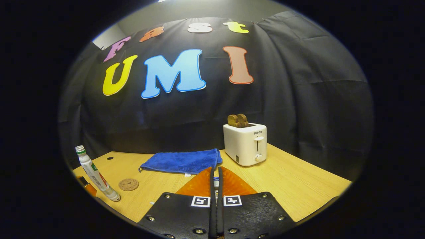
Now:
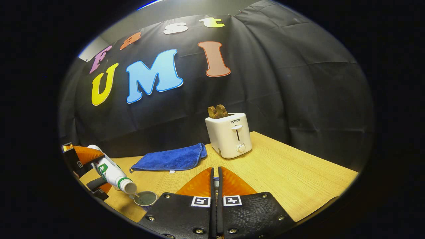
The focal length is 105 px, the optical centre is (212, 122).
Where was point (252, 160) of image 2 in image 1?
[267, 169]
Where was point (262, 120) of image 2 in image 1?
[275, 132]
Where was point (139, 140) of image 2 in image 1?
[150, 138]
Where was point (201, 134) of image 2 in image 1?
[216, 139]
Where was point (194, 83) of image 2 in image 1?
[215, 88]
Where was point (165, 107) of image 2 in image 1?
[184, 108]
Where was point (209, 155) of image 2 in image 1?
[224, 161]
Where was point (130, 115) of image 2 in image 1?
[144, 111]
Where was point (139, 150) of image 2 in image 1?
[149, 148]
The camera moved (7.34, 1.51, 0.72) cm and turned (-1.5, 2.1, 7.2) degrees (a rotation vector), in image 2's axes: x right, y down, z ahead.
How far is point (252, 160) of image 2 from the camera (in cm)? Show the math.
In image 1: (267, 169)
Lens distortion: too large to triangulate
Depth by eye: about 30.5 cm
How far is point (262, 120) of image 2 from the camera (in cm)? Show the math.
In image 1: (275, 132)
Lens distortion: too large to triangulate
Depth by eye: about 58.5 cm
